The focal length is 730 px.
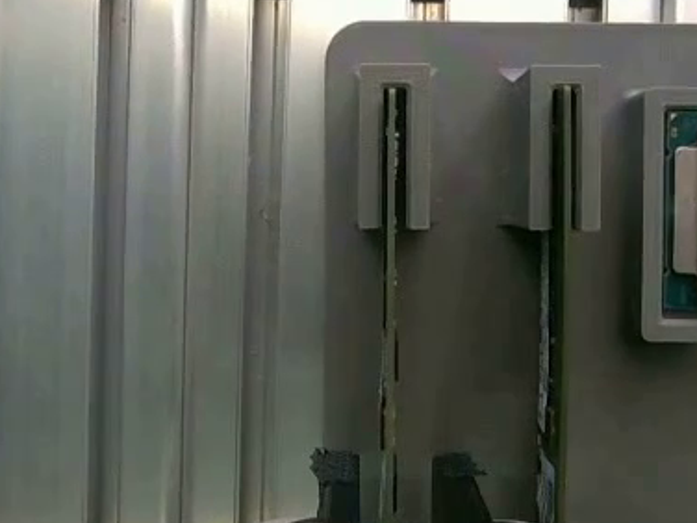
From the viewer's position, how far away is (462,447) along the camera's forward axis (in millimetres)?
180

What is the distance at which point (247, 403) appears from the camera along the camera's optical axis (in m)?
0.191

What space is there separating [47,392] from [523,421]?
121mm

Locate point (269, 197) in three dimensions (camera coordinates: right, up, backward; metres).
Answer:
(-0.020, 0.017, -0.187)

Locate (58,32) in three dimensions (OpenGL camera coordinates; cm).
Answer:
(-7.4, 5.9, -18.3)

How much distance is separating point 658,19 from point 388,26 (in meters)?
0.069

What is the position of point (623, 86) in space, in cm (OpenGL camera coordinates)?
(6.7, 4.2, -17.2)

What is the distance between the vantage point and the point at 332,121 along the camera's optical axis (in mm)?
177

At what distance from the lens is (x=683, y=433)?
0.178m

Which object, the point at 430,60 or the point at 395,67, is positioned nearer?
the point at 395,67

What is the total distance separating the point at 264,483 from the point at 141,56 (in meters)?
0.114

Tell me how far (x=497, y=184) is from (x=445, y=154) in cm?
1.4

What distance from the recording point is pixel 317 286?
185 millimetres

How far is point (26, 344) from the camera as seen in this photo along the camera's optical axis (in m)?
0.191

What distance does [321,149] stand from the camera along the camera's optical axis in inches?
7.14

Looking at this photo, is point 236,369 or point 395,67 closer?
point 395,67

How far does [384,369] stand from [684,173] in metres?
0.081

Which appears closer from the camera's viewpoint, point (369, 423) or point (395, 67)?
point (395, 67)

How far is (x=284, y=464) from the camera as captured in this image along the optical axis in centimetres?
19.0

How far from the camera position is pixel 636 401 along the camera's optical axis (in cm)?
17.8
